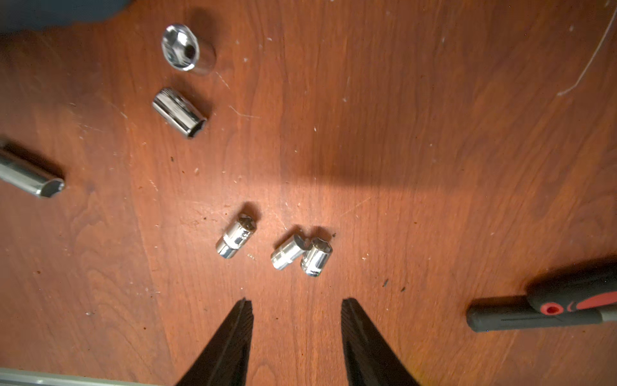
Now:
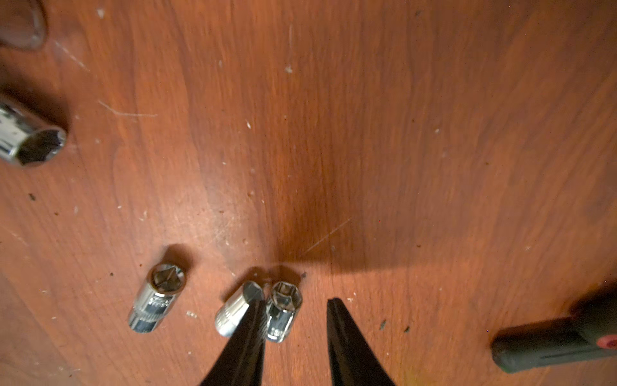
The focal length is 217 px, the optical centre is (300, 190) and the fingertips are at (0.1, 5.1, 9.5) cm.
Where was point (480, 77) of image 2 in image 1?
[458, 115]
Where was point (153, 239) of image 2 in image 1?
[238, 196]
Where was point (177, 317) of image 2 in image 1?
[240, 257]
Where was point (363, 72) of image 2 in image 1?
[388, 106]
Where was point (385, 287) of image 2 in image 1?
[390, 252]
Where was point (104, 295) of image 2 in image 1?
[195, 233]
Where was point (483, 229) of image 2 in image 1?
[460, 215]
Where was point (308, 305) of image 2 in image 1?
[333, 259]
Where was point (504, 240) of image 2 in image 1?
[475, 226]
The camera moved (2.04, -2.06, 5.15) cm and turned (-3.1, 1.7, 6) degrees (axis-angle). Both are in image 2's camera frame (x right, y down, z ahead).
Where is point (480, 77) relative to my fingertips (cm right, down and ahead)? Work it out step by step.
In image 1: (458, 115)
Lens distortion: small
Corrected for the turn = (458, 115) rotated by (3.1, -1.7, -6) degrees = (442, 87)
Parallax in x = 442 - 480 = -38 px
Pixels from centre = 442 - 300 = 142 px
Depth = (focal length * move right - pixels from centre * move ahead) / parallax = (217 * 2.04 - 142 * 5.15) / (-38) = (442.68 - 731.3) / (-38) = -288.62 / (-38) = 7.6 cm
Right of the camera ~ 6.3 cm
Down from the camera ~ -3.7 cm
Offset = (right, down, depth) - fingertips = (6.3, -3.7, 7.6) - (0.1, 5.1, 9.5) = (6.2, -8.8, -1.9) cm
Between the fingers? no
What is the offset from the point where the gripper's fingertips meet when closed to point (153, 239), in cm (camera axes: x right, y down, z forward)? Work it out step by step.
In image 1: (238, 196)
Lens distortion: small
Corrected for the turn = (238, 196) rotated by (3.1, -1.7, -6) degrees = (231, 191)
Parallax in x = 231 - 153 = 78 px
Pixels from centre = 231 - 300 = -69 px
Depth = (focal length * move right - pixels from centre * move ahead) / parallax = (217 * 2.04 - (-69) * 5.15) / 78 = (442.68 - (-355.35)) / 78 = 798.03 / 78 = 10.2 cm
Right of the camera ~ -7.0 cm
Down from the camera ~ 2.1 cm
Offset = (right, down, depth) - fingertips = (-7.0, 2.1, 10.2) - (0.1, 5.1, 9.5) = (-7.1, -3.0, 0.7) cm
Between the fingers? no
